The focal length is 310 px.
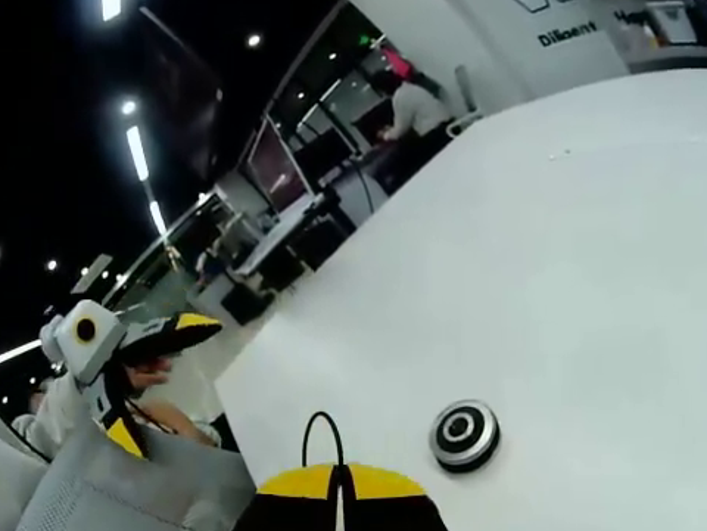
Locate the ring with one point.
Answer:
[324, 443]

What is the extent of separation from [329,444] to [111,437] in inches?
7.43

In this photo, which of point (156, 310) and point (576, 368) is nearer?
point (576, 368)

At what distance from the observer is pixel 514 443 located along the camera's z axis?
140 mm

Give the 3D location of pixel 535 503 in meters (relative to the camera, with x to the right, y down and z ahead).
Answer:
(0.094, 0.114, 0.101)

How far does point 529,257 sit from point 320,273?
0.442m

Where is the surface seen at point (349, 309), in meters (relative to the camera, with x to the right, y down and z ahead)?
(-0.005, 0.059, 0.419)

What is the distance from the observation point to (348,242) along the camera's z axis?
694 mm

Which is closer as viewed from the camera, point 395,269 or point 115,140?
point 395,269

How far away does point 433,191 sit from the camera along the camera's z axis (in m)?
0.614

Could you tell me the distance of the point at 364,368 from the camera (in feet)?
0.963

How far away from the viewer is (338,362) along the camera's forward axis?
331mm

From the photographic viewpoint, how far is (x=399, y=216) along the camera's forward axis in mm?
622

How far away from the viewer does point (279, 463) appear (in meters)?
0.244

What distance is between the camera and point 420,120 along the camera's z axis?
1.986m

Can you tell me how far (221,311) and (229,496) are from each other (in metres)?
3.827

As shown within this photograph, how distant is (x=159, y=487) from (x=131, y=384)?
0.126 m
